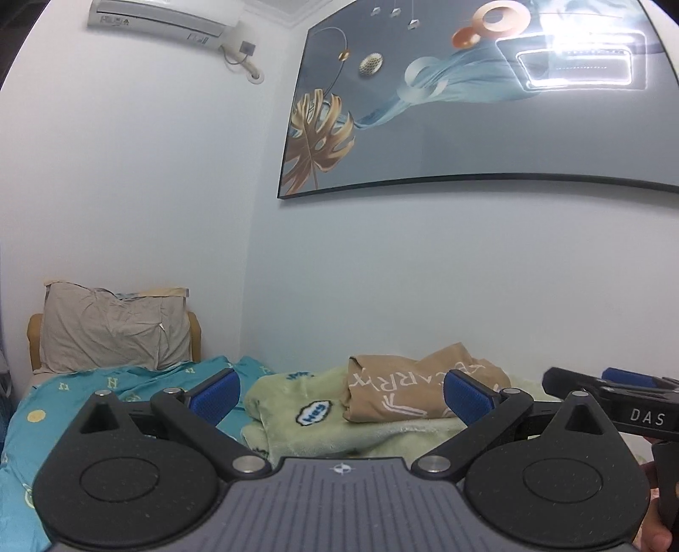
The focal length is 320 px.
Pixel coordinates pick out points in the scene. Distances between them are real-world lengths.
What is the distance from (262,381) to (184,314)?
79.2 cm

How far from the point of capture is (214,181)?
54.20 inches

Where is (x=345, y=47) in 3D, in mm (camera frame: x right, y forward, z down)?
(11, 979, -995)

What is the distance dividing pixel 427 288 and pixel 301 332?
22.96 inches

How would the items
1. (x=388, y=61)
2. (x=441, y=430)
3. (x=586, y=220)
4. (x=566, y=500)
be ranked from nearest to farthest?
(x=566, y=500), (x=441, y=430), (x=586, y=220), (x=388, y=61)

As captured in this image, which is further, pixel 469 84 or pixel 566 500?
pixel 469 84

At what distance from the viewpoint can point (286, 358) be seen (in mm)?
1281

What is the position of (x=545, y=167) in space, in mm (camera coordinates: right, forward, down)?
(420, 519, -265)

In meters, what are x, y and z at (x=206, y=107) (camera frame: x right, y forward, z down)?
(-0.677, 1.253, -0.931)

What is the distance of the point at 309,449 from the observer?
0.453m

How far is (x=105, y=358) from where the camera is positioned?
94.0cm

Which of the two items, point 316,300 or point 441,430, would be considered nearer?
point 441,430

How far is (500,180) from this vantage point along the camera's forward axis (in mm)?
615

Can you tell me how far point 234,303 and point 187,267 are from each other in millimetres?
311

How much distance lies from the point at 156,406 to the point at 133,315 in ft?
4.220

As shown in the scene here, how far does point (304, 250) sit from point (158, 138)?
900 millimetres

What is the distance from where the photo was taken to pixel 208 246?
1416mm

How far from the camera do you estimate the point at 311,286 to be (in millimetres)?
1154

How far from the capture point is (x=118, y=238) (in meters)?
1.121

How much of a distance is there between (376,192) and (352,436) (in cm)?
71.1

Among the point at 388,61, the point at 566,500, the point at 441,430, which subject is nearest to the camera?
the point at 566,500

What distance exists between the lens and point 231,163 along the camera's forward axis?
140.9cm

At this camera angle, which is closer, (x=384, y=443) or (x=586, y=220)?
(x=384, y=443)
